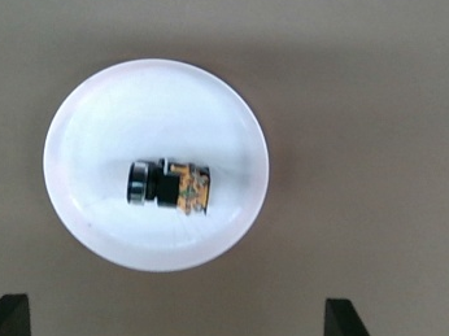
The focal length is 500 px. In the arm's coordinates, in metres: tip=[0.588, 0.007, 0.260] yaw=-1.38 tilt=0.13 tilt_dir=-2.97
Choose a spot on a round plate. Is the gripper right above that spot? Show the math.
Round plate: at (149, 109)
Where the gripper would land: (199, 123)
Gap right in the image ≈ -0.040 m
Gap up in the image ≈ 0.012 m
Image right, in the arm's axes = (cos(yaw), sin(yaw)) = (cos(-1.38), sin(-1.38)) = (0.190, -0.982)
Image up, in the arm's axes = (-sin(yaw), cos(yaw)) = (0.982, 0.190)
Move = gap right * image right + gap up * image up = -0.040 * (0.190, -0.982) + 0.012 * (0.982, 0.190) = (0.004, 0.042) m
Target = tip + move = (0.588, 0.007) + (0.004, 0.042) = (0.592, 0.049) m
Length of the move = sqrt(0.004^2 + 0.042^2) = 0.042 m
Lined up (within 0.02 m)? 0.042 >= 0.02, so no
